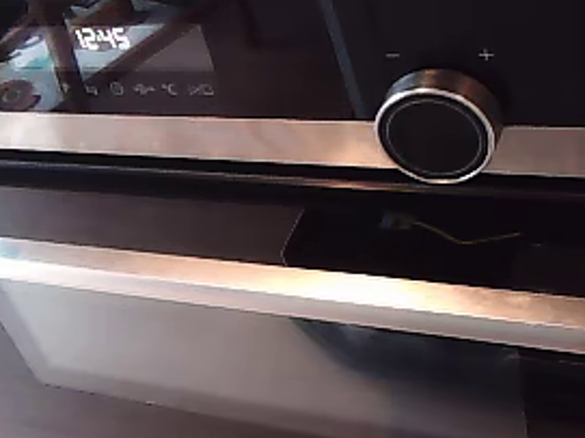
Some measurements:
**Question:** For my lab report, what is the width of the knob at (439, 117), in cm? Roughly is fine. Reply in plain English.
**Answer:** The width across the knob at (439, 117) works out to 4 centimetres.

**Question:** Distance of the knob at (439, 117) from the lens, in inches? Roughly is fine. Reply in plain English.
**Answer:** Looking through the camera, the knob at (439, 117) is about 14 inches away.

